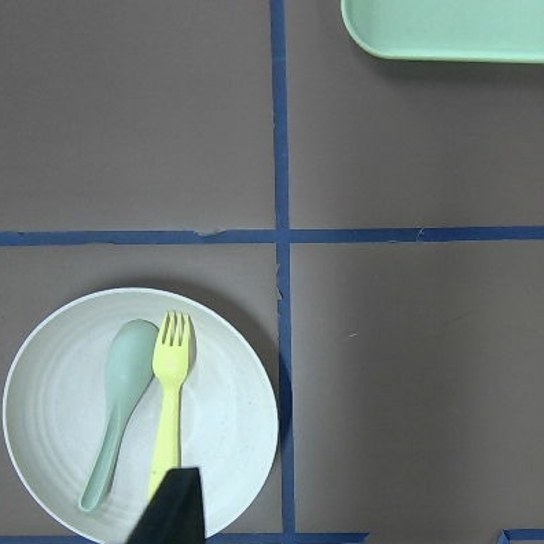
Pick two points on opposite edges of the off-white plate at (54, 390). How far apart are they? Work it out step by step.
Actual size ≈ 19.8 cm
Edge pixels: (3, 415), (276, 415)
Size in pixels = 276 - 3 = 273 px
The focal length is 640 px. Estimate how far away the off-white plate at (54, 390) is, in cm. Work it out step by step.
Distance = focal length * actual size / size in pixels = 640 * 19.8 / 273 = 46.4 cm
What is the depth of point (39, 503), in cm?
51.0
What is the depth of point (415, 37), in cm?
43.6
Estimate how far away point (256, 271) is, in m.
0.473
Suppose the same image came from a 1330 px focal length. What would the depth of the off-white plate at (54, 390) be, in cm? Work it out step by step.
Distance = focal length * actual size / size in pixels = 1330 * 19.8 / 273 = 96.5 cm
